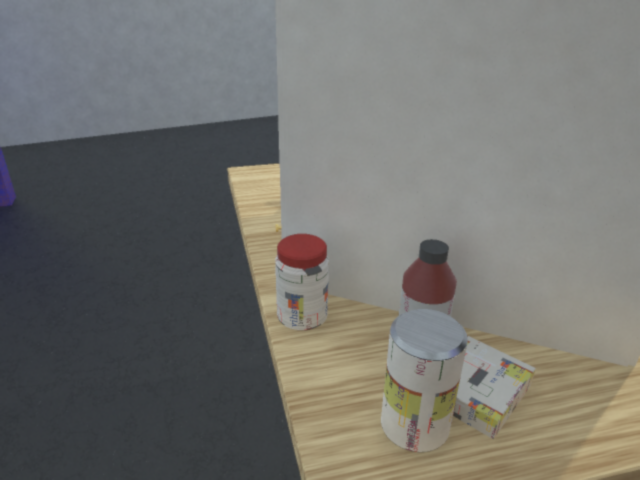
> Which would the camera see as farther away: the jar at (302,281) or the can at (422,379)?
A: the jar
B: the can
A
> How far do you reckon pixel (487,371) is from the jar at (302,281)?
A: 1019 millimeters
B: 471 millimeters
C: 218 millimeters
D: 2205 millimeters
C
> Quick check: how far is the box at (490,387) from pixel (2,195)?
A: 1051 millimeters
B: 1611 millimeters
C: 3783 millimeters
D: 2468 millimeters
D
